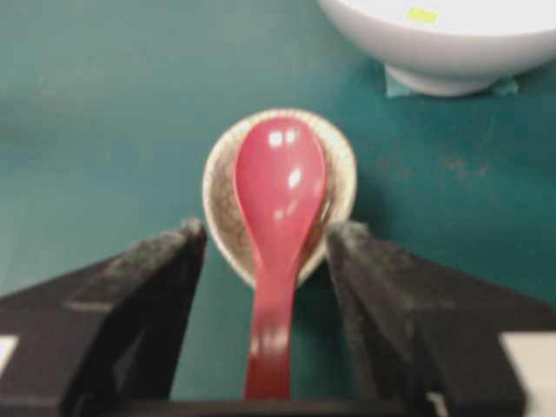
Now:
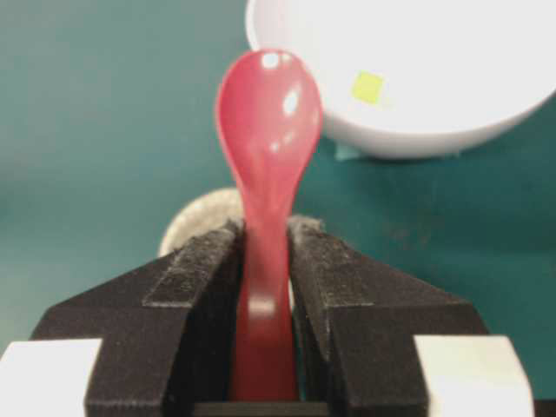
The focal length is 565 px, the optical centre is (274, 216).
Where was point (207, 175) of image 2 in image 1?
[250, 113]
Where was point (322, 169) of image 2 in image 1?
[371, 105]
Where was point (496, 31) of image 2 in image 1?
out of view
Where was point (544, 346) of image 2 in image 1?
out of view
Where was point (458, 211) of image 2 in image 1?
[519, 142]
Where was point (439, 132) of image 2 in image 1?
[504, 30]
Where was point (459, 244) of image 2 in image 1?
[522, 173]
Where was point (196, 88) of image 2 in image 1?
[238, 34]
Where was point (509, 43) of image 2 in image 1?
out of view
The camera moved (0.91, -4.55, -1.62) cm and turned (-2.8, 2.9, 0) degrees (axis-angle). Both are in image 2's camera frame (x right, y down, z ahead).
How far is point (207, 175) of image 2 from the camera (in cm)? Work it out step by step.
In image 1: (250, 113)
Lens distortion: small
Corrected for the turn = (250, 113) rotated by (2.8, -2.9, 0) degrees = (221, 84)
Shift in y = 84 − 175 = -91 px
Pixels from centre = 84 − 216 = -132 px
Depth = (focal length × move down − pixels from centre × move ahead) / shift = (565 × (-4.55) − (-132) × (-1.62)) / (-91) = (-2570.75 − 213.84) / (-91) = -2784.59 / (-91) = 30.6 cm
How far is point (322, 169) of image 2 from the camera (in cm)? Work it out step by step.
In image 1: (371, 105)
Lens distortion: small
Corrected for the turn = (371, 105) rotated by (2.8, -2.9, 0) degrees = (343, 77)
Shift in y = 77 − 169 = -92 px
Pixels from centre = 77 − 216 = -139 px
Depth = (focal length × move down − pixels from centre × move ahead) / shift = (565 × (-4.55) − (-139) × (-1.62)) / (-92) = (-2570.75 − 225.18) / (-92) = -2795.93 / (-92) = 30.4 cm
